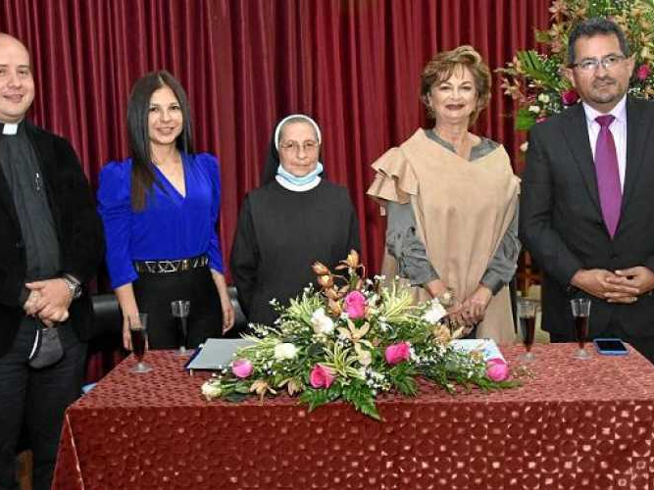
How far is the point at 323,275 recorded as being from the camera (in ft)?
6.35

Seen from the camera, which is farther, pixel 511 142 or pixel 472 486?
pixel 511 142

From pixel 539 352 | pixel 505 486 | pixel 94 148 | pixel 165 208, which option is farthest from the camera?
pixel 94 148

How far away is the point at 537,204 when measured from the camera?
9.13ft

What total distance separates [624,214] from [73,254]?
1.87 m

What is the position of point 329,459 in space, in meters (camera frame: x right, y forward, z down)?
(0.01, 1.93, 0.52)

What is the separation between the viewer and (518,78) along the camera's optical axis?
5108 mm

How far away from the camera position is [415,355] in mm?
1923

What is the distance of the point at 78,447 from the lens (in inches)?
76.5

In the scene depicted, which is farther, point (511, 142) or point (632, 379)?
point (511, 142)

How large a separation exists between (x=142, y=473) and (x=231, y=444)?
0.23 metres

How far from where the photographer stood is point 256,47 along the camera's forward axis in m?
4.29

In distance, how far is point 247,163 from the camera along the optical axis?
169 inches

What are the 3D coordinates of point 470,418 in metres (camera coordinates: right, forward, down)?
(0.34, 1.91, 0.42)

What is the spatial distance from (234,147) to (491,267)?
5.91 ft

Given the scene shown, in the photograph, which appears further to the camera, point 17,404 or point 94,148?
point 94,148

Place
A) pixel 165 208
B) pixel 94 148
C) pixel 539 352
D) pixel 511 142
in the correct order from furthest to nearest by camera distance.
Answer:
pixel 511 142, pixel 94 148, pixel 165 208, pixel 539 352

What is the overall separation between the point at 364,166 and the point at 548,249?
7.09 ft

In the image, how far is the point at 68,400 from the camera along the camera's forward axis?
2724 mm

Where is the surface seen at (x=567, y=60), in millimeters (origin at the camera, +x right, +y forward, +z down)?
(872, 2888, -671)

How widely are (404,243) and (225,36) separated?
5.95 feet

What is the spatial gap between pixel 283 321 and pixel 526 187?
119 cm

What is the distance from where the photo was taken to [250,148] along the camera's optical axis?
4307 mm
